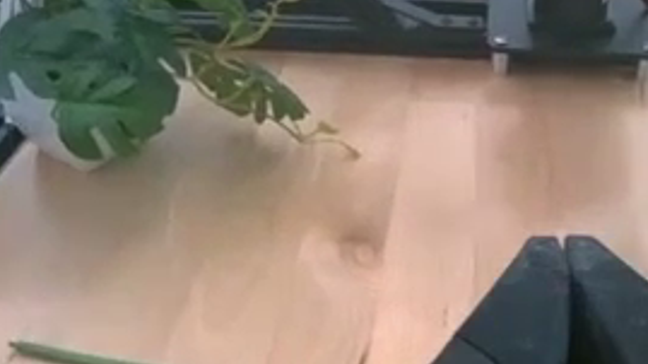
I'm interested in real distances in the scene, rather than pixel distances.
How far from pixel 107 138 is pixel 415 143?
0.18m

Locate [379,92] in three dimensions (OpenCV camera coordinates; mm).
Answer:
(39, -61, 543)

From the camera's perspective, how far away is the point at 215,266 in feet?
1.40

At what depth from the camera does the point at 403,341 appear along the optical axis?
37.3cm

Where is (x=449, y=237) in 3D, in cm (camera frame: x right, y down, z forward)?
(6.8, 3.0, 42.4)

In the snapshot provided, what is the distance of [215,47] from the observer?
485 millimetres

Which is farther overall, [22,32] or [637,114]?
[637,114]

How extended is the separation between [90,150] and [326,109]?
175 mm

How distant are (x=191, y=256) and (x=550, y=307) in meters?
0.37

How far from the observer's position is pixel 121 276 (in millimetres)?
427

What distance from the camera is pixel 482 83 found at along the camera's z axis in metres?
0.54

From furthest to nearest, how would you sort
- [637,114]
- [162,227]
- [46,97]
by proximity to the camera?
[637,114]
[162,227]
[46,97]

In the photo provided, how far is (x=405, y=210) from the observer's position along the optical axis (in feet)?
1.46

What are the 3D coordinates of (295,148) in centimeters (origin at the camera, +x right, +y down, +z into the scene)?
(-1.6, -2.1, 50.0)

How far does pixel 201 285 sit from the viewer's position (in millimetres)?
416

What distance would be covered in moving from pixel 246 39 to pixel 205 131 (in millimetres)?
66

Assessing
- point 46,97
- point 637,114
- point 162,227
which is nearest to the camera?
point 46,97

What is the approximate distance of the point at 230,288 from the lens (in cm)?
41.2

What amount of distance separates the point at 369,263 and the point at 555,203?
0.372ft

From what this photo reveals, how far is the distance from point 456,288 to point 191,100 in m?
0.24

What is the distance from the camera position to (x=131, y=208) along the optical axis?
0.47m

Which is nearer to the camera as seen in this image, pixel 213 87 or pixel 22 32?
pixel 22 32

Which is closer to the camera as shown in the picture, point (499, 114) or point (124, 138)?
point (124, 138)
